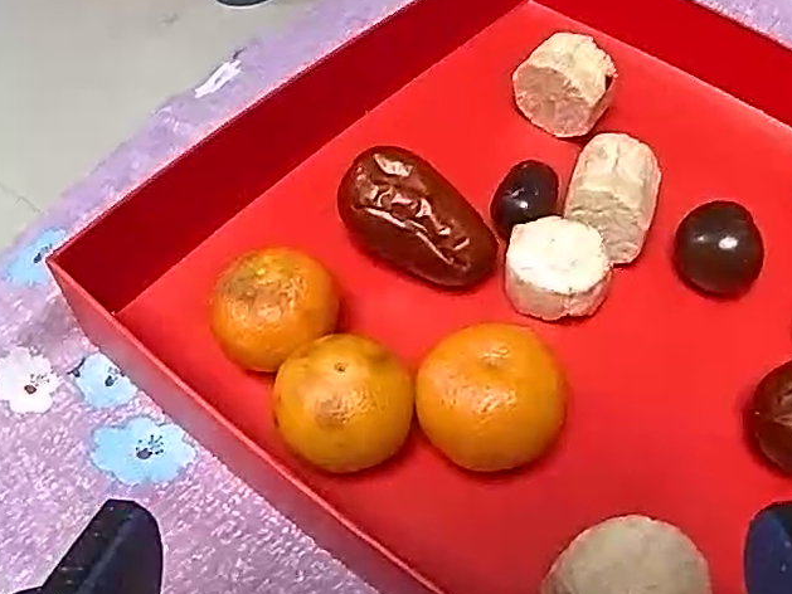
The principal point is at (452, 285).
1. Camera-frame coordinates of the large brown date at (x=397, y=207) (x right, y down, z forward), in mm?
[-16, -23, 210]
